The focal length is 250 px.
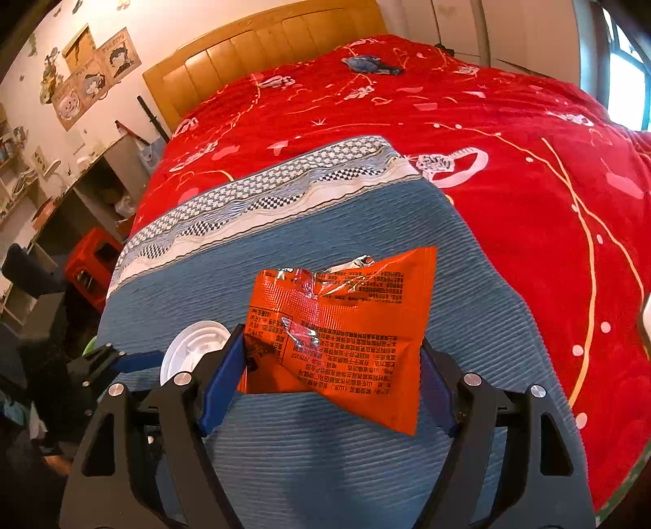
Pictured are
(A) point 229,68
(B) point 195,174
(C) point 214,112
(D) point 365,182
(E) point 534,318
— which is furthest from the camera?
(A) point 229,68

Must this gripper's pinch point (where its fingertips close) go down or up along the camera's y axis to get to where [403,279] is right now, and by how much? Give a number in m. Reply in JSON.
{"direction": "up", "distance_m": 0.029}

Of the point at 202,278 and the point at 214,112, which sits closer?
the point at 202,278

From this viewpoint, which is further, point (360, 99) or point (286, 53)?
point (286, 53)

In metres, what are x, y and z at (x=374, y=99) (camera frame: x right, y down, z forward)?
(0.129, -0.448, 0.577)

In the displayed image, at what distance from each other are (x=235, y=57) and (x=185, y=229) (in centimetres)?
154.2

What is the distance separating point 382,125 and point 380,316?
458 millimetres

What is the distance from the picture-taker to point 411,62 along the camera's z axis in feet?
2.85

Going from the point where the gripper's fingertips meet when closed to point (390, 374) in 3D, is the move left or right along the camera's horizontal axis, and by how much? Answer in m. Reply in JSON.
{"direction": "right", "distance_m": 0.026}

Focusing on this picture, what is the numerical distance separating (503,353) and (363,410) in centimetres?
11.5

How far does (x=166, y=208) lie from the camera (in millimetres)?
483

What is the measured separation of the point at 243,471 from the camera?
0.428 feet

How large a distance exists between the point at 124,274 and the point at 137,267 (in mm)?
47

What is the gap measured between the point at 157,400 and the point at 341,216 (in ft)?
0.88

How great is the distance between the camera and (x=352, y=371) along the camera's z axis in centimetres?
10.1

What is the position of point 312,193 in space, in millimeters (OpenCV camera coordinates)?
(-21, -97, 341)

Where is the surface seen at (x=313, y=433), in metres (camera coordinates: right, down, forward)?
(-0.009, 0.117, 0.144)

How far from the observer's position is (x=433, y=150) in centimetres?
34.6

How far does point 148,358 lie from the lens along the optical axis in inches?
7.50

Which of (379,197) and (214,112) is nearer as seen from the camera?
(379,197)

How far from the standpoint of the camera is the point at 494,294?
0.17 m

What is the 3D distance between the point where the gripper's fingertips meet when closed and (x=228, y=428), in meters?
0.13

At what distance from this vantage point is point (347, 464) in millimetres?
121

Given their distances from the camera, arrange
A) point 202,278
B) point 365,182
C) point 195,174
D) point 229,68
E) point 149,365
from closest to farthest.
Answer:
1. point 149,365
2. point 202,278
3. point 365,182
4. point 195,174
5. point 229,68

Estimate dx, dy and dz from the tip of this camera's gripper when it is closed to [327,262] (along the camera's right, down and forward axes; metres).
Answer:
(-0.001, -0.037, 0.122)

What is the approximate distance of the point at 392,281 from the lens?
0.11m

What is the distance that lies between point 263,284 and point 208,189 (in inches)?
16.54
